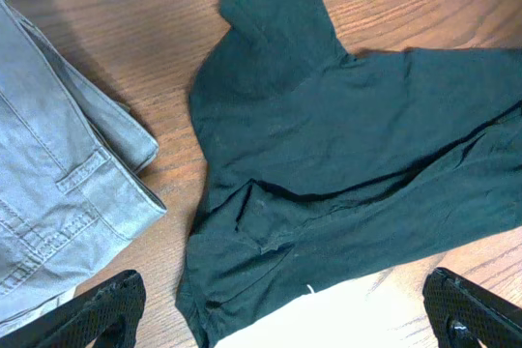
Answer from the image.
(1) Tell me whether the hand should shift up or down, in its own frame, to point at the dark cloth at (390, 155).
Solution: down
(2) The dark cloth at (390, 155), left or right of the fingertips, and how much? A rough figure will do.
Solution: 12 centimeters to the right
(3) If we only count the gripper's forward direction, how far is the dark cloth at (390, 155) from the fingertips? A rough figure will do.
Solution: 27 centimeters
